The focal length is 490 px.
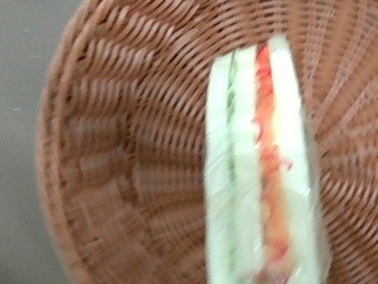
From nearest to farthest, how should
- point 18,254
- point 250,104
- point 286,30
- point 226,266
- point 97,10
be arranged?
point 226,266
point 250,104
point 97,10
point 286,30
point 18,254

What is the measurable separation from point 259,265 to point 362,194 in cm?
12.7

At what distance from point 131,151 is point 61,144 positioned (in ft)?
0.156

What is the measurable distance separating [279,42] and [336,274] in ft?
0.505

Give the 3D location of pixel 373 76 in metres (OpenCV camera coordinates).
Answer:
(0.111, -0.040, 0.285)

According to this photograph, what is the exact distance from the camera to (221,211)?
0.226m

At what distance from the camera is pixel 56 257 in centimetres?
36.6

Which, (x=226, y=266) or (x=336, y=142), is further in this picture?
(x=336, y=142)

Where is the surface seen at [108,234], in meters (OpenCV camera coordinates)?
(-0.049, 0.059, 0.319)

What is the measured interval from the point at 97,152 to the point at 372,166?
0.562ft

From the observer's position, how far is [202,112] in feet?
1.026

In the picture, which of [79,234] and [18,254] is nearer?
[79,234]

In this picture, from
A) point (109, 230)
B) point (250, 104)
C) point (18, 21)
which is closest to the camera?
point (250, 104)

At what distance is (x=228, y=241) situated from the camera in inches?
8.45

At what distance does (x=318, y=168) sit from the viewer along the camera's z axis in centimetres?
28.7

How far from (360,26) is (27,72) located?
0.219m

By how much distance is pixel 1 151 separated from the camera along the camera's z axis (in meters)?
0.363

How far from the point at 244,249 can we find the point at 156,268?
0.134 m

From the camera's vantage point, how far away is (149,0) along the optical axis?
11.31 inches

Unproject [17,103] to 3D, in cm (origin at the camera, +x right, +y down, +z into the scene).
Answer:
(-11.3, -2.5, 35.6)

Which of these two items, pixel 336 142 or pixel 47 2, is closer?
pixel 336 142

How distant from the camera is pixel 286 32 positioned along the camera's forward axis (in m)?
0.297

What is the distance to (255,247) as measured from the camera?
20.7 cm
